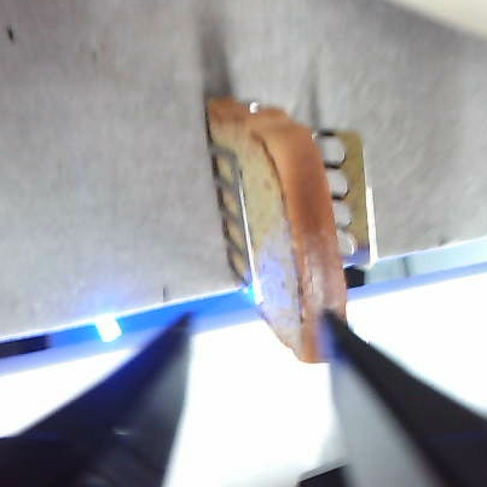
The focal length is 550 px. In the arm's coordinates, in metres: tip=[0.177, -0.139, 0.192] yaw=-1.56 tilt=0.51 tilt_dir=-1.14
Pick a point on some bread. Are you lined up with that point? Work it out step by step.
Bread: at (289, 213)
Going straight down, the gripper lands at: (103, 219)
Offset right in the image ≈ 0.038 m
Offset up in the image ≈ 0.019 m
Image right, in the arm's axes = (cos(yaw), sin(yaw)) = (cos(-1.56), sin(-1.56)) = (0.011, -1.000)
Image up, in the arm's axes = (-sin(yaw), cos(yaw)) = (1.000, 0.011)
Move = offset right * image right + offset up * image up = 0.038 * (0.011, -1.000) + 0.019 * (1.000, 0.011) = (0.019, -0.038) m
Goal = tip + move = (0.177, -0.139) + (0.019, -0.038) = (0.196, -0.177) m
Distance to move = sqrt(0.019^2 + (-0.038)^2) = 0.042 m
Lined up (within 0.02 m)? 0.042 >= 0.02, so no
